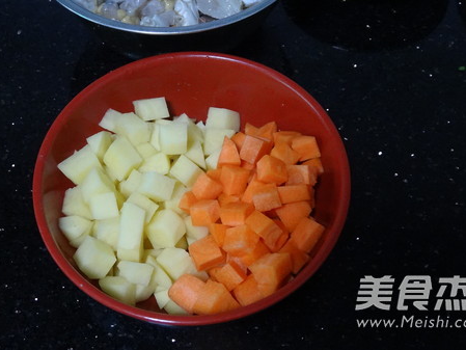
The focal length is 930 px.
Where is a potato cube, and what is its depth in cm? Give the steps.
Pixel: (121, 158)
Edges: (120, 137), (121, 180)
Size in pixels = √((121 - 120)² + (180 - 137)²) = 43 px
Actual size ≈ 2.8 cm
Distance from the camera = focal length × actual size / size in pixels = 930 × 2.8 / 43 = 60.6 cm
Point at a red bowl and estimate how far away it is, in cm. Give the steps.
Pixel: (192, 99)
Edges: (33, 173), (335, 133)
Size in pixels = √((335 - 33)² + (173 - 133)²) = 305 px
Actual size ≈ 20.5 cm
Distance from the camera = focal length × actual size / size in pixels = 930 × 20.5 / 305 = 62.5 cm
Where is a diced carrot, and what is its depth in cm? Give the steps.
Pixel: (214, 299)
Edges: (194, 302), (234, 298)
Size in pixels = √((234 - 194)² + (302 - 298)²) = 40 px
Actual size ≈ 2.4 cm
Distance from the camera = focal length × actual size / size in pixels = 930 × 2.4 / 40 = 55.8 cm
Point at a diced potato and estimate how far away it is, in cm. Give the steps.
Pixel: (131, 233)
Edges: (130, 260), (132, 204)
Size in pixels = √((132 - 130)² + (260 - 204)²) = 56 px
Actual size ≈ 3.5 cm
Distance from the camera = focal length × actual size / size in pixels = 930 × 3.5 / 56 = 58.1 cm
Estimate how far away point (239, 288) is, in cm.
56.0
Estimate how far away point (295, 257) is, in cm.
56.5
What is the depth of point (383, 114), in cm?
67.4
